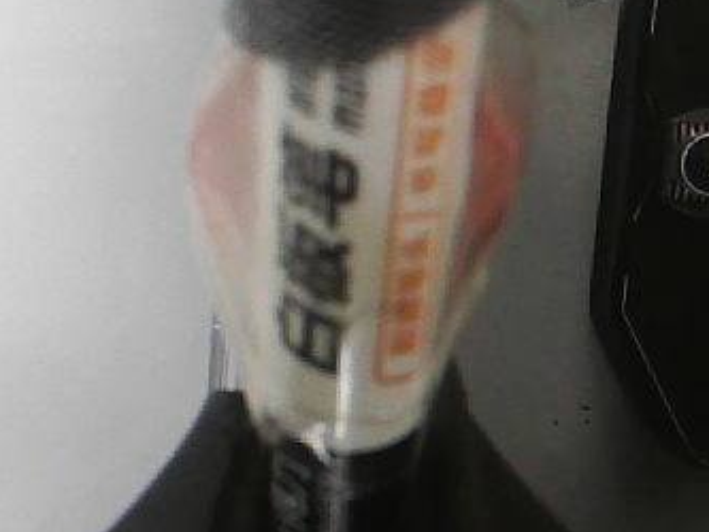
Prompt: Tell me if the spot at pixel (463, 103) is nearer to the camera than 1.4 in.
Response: No

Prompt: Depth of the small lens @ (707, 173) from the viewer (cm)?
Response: 84 cm

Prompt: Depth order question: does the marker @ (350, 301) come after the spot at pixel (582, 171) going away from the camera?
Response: No

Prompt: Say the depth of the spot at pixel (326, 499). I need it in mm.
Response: 98 mm

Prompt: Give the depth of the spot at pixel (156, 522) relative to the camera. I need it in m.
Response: 0.09 m

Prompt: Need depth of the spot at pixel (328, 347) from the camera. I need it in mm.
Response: 90 mm

